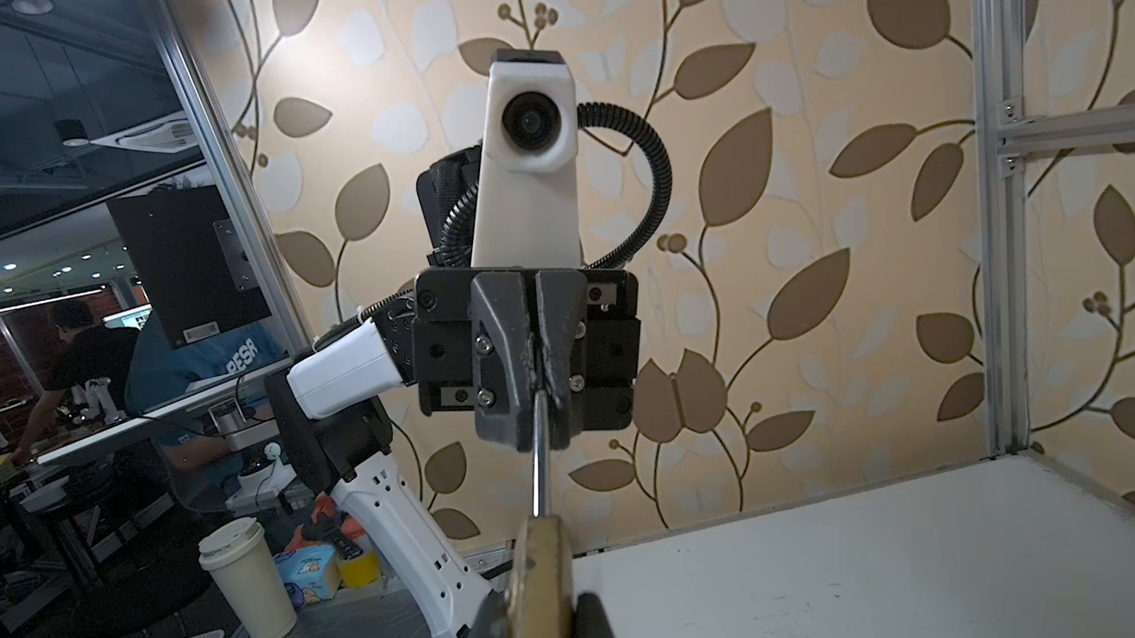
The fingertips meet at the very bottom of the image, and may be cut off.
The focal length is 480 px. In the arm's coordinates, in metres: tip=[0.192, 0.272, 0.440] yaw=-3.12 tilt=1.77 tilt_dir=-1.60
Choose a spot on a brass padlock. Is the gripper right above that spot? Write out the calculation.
Brass padlock: pixel (540, 588)
Going straight down, the gripper lands at: (538, 620)
Gap right in the picture ≈ 0.003 m
Gap up in the picture ≈ -0.003 m
Picture right, in the arm's axes = (cos(yaw), sin(yaw)) = (cos(-3.12), sin(-3.12)) = (-1.000, -0.022)
Picture up, in the arm's axes = (-sin(yaw), cos(yaw)) = (0.022, -1.000)
Move = gap right × picture right + gap up × picture up = 0.003 × (-1.000, -0.022) + (-0.003) × (0.022, -1.000) = (-0.003, 0.003) m
New position = tip + move = (0.192, 0.272) + (-0.003, 0.003) = (0.189, 0.275) m
Distance to move = √((-0.003)² + 0.003²) = 0.004 m
Lined up (within 0.02 m)? 0.004 < 0.02, so yes
